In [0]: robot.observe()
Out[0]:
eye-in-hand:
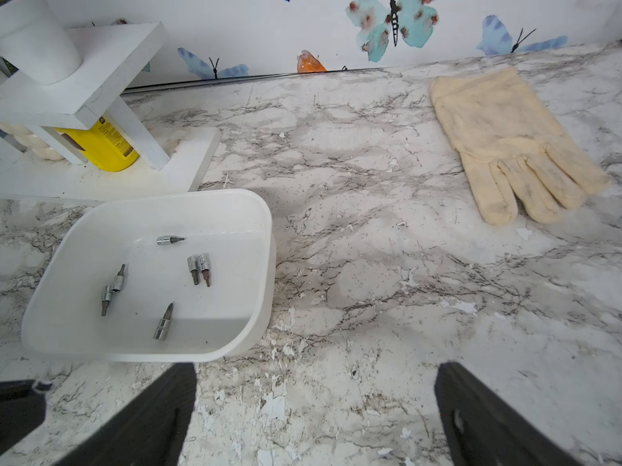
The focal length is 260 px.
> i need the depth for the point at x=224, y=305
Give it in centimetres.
Approx. 29.3 centimetres
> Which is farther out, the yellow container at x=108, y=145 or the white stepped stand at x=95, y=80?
The yellow container
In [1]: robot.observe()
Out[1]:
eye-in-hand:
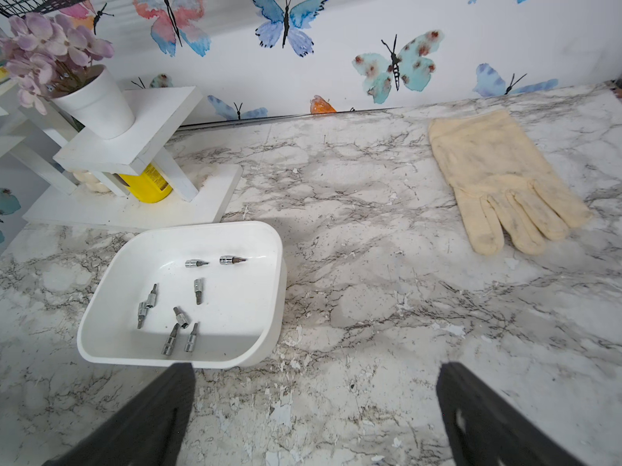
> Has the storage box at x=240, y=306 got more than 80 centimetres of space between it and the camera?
No
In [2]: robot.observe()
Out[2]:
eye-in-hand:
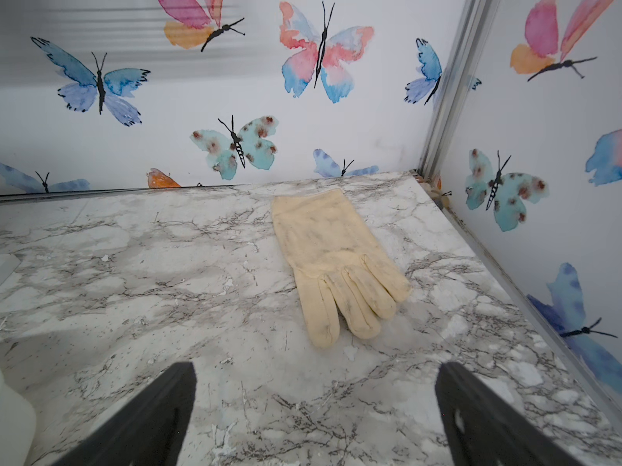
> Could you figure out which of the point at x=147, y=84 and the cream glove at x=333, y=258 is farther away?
The point at x=147, y=84
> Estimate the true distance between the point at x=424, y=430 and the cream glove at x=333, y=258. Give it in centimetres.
Approx. 18.3 centimetres
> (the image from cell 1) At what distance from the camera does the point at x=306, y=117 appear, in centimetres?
Approx. 55.1 centimetres
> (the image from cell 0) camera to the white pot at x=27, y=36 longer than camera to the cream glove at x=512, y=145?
No
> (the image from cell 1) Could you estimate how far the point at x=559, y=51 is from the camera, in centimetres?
Approx. 41.3 centimetres
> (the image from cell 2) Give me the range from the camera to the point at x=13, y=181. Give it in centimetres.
Approx. 44.9 centimetres
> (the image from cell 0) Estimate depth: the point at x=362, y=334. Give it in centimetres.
Approx. 26.1 centimetres
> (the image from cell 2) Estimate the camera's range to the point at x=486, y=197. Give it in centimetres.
Approx. 41.8 centimetres
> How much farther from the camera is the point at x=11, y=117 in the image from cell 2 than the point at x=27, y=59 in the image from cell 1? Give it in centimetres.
14.3 centimetres
